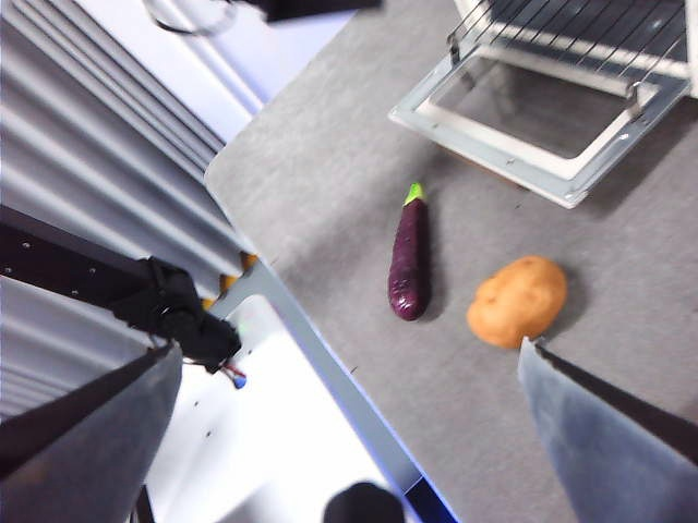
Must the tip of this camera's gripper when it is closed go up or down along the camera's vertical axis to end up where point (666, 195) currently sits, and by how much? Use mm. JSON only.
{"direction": "up", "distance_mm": 84}

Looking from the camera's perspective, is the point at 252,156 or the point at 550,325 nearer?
the point at 550,325

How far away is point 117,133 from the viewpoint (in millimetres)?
1460

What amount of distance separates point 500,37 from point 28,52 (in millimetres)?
1224

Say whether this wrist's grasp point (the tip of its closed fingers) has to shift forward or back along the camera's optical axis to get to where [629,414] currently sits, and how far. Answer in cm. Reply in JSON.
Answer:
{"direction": "back", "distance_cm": 4.1}

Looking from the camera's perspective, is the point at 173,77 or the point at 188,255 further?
the point at 188,255

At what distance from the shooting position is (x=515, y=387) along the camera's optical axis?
43.1cm

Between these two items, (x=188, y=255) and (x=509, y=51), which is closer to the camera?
(x=509, y=51)

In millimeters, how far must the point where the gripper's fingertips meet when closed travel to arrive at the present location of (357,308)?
432

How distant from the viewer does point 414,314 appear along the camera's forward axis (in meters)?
0.493

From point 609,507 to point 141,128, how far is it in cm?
162.0

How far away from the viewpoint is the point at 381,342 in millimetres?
525

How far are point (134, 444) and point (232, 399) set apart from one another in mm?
514

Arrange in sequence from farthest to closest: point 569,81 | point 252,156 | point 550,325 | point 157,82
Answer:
point 157,82 → point 252,156 → point 569,81 → point 550,325

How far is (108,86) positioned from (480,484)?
56.11 inches

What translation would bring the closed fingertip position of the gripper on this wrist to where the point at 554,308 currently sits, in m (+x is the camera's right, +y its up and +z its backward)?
(0.167, -0.016, -0.285)

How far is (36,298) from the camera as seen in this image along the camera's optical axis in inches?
59.60

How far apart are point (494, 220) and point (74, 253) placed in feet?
1.355

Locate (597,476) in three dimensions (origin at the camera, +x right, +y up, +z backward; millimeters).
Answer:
(49, -44, -100)

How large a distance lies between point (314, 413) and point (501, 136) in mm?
357

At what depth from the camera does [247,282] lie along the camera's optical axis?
6.147 ft

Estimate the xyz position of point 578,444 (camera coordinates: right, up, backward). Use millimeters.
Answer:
(47, -40, -106)

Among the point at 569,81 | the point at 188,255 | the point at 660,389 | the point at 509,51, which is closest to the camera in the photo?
the point at 660,389

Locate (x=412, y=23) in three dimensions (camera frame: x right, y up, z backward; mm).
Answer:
(88, 377, -788)

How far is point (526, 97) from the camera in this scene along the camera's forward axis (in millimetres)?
592

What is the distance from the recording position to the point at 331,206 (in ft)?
2.215

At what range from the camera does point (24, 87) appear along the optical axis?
127.2 cm
